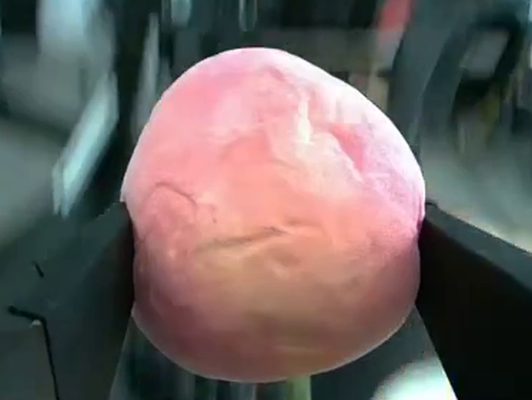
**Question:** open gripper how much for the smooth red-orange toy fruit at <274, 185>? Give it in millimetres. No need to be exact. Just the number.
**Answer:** 62

